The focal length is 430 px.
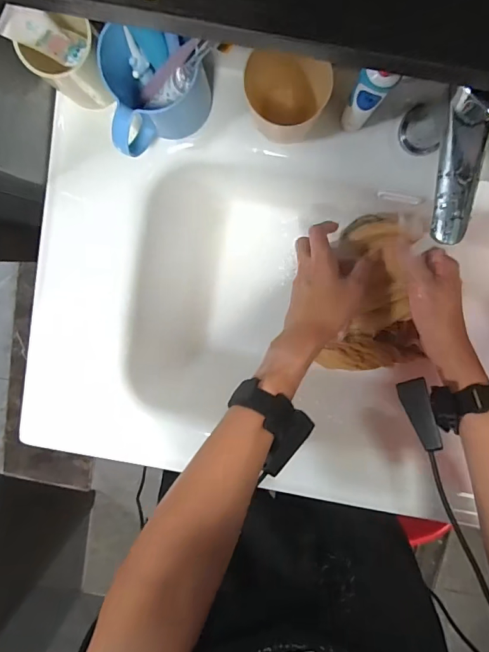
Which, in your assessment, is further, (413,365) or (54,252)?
(413,365)

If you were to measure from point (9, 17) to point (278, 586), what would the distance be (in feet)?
1.924

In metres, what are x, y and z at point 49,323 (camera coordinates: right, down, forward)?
(-0.239, -0.004, 0.526)

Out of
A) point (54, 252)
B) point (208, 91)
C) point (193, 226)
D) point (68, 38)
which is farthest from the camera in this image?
point (193, 226)

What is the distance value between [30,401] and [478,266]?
24.83 inches

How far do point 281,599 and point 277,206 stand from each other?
0.471 meters

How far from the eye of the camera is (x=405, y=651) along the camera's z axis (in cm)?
45.7

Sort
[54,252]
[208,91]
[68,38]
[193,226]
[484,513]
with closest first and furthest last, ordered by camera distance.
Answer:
[484,513], [68,38], [208,91], [54,252], [193,226]

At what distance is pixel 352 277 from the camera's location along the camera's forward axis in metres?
0.449

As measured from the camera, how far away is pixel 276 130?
1.478 feet

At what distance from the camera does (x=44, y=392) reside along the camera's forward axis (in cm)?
53.6

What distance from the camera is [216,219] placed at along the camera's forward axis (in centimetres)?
57.7

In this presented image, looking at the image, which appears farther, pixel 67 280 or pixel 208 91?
pixel 67 280

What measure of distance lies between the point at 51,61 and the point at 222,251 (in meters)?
0.282

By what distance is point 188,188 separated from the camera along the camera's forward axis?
0.534 m

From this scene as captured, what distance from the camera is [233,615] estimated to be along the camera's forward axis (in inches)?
16.84

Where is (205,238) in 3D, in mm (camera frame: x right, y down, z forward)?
(-52, -119, 582)

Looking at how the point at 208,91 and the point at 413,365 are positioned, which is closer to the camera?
the point at 208,91

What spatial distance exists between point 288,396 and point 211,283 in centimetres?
26.2

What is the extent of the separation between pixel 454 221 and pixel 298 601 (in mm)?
403

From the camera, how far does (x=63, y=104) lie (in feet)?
1.556

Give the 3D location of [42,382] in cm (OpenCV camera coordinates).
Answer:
(-25.1, 7.0, 53.2)

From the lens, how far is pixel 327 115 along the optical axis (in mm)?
461
